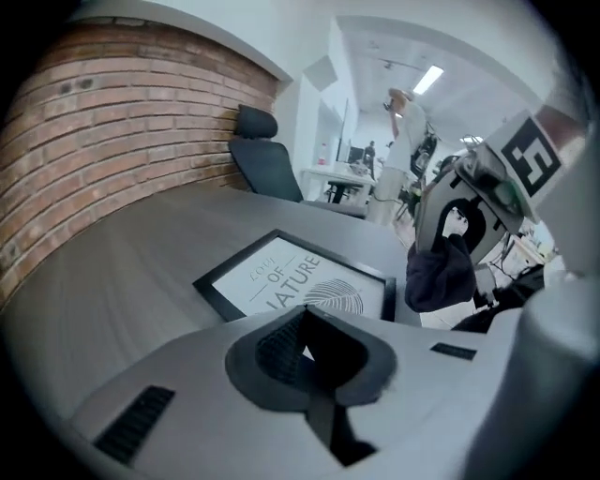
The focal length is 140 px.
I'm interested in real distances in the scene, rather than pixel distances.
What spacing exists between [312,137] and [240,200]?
3.764ft

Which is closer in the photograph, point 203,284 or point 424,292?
point 424,292

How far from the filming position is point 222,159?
0.650 m

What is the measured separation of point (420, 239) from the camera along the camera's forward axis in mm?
126

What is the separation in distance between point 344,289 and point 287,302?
70 millimetres

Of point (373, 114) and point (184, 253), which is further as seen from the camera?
point (373, 114)

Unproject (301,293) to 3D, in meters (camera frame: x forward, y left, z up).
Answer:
(0.150, 0.001, -0.063)

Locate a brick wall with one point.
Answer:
(123, 141)

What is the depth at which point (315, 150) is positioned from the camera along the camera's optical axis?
50.12 inches

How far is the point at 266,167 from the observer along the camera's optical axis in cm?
72.6

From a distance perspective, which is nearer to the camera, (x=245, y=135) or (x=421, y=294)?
(x=421, y=294)

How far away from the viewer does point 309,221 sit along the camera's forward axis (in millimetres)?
306

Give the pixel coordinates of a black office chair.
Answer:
(262,155)

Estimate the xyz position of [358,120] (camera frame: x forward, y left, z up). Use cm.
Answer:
(331.1, -164.9, 342.8)

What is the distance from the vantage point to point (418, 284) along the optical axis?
11.2cm

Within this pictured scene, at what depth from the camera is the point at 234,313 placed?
121 mm

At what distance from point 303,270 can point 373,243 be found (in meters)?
0.162

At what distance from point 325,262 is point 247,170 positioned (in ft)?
1.983

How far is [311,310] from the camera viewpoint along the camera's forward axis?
0.097 m
